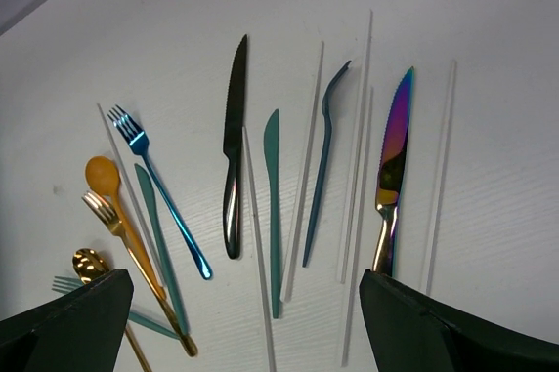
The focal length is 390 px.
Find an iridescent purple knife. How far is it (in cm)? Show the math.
Pixel: (397, 131)
Opposite edges: (380, 169), (403, 172)
Size in pixels = √((403 − 380)² + (172 − 169)²) = 23 px
Physical size ≈ 1.8 cm
Depth = focal length × physical size ÷ size in pixels = 390 × 1.8 ÷ 23 = 30.5 cm
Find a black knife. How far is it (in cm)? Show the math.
Pixel: (234, 118)
Opposite edges: (229, 257), (237, 50)
Size in pixels = √((237 − 229)² + (257 − 50)²) = 207 px
Physical size ≈ 20.1 cm
Depth = focal length × physical size ÷ size in pixels = 390 × 20.1 ÷ 207 = 37.9 cm
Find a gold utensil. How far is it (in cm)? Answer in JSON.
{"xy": [100, 206], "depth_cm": 42.6}
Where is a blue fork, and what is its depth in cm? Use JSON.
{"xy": [130, 129], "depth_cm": 41.7}
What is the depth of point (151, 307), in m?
0.395
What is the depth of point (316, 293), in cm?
32.5
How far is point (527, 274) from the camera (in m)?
0.264
